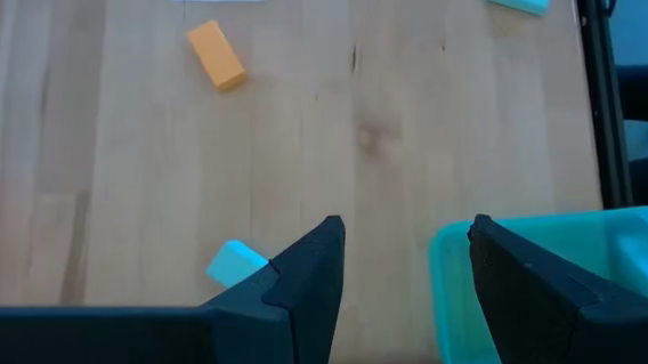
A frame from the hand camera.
the orange block overall length: 0.06 metres
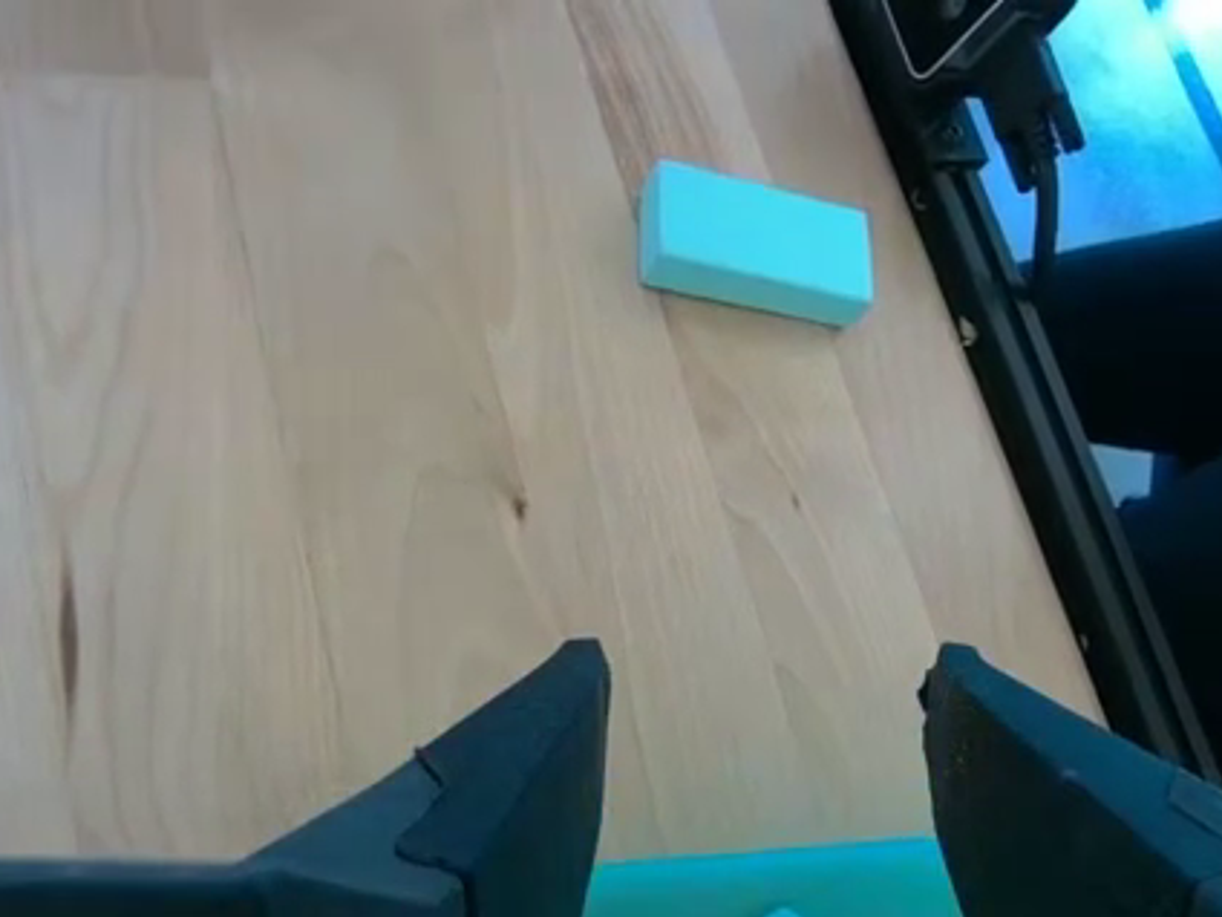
the mint green block at pixel (759, 246) overall length: 0.06 metres
